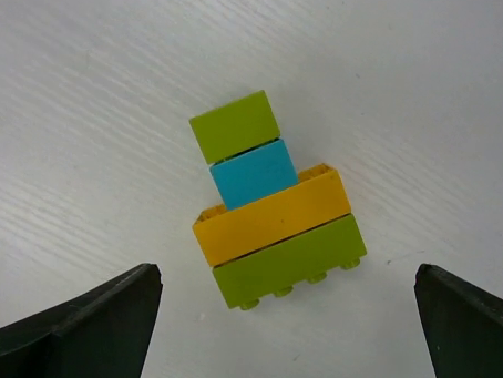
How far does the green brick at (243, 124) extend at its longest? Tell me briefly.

1.2 inches.

